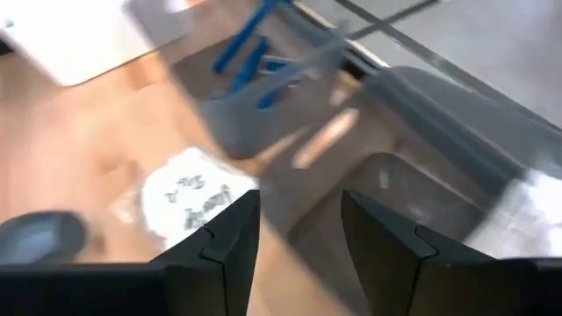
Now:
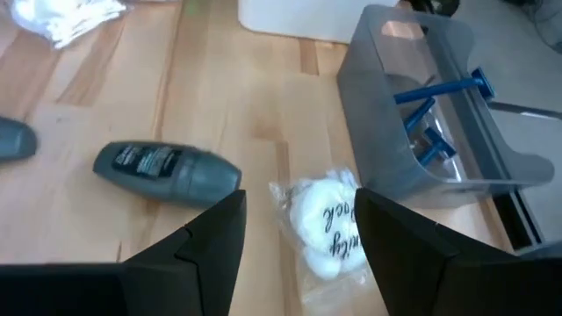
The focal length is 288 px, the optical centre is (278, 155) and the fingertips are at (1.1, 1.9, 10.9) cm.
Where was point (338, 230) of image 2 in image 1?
[188, 206]
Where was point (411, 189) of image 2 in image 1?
[223, 123]
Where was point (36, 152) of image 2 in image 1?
out of view
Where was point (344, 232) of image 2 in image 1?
[194, 203]
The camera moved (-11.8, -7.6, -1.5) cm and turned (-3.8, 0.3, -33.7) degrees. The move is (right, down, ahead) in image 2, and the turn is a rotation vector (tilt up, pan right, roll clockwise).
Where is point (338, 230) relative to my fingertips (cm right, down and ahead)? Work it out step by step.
In image 1: (188, 206)
Lens distortion: small
Corrected for the turn = (188, 206) rotated by (3.8, -0.3, 33.7) degrees = (179, 129)
Parallax in x = 179 - 338 = -159 px
Pixels from centre = 179 - 278 = -99 px
Depth = (focal length × move right - pixels from centre × move ahead) / parallax = (288 × (-11.8) - (-99) × (-1.5)) / (-159) = (-3398.4 - 148.5) / (-159) = -3546.9 / (-159) = 22.3 cm
Right of the camera = (x - centre x) × depth / focal length = (338 - 278) × 22.3 / 288 = 4.6 cm
Down from the camera = (y - centre y) × depth / focal length = (230 - 155) × 22.3 / 288 = 5.8 cm
From the fingertips = (right, down, depth) - fingertips = (4.6, 5.8, 22.3) - (1.1, 1.9, 10.9) = (3.5, 3.9, 11.4) cm
Between the fingers? no
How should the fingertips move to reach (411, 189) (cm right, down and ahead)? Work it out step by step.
In image 1: (223, 123)
Lens distortion: small
Corrected for the turn = (223, 123) rotated by (3.8, -0.3, 33.7) degrees = (254, 78)
Parallax in x = 254 - 411 = -157 px
Pixels from centre = 254 - 278 = -24 px
Depth = (focal length × move right - pixels from centre × move ahead) / parallax = (288 × (-11.8) - (-24) × (-1.5)) / (-157) = (-3398.4 - 36) / (-157) = -3434.4 / (-157) = 21.9 cm
Right of the camera = (x - centre x) × depth / focal length = (411 - 278) × 21.9 / 288 = 10.1 cm
Down from the camera = (y - centre y) × depth / focal length = (189 - 155) × 21.9 / 288 = 2.6 cm
From the fingertips = (right, down, depth) - fingertips = (10.1, 2.6, 21.9) - (1.1, 1.9, 10.9) = (9.0, 0.7, 11.0) cm
Between the fingers? no
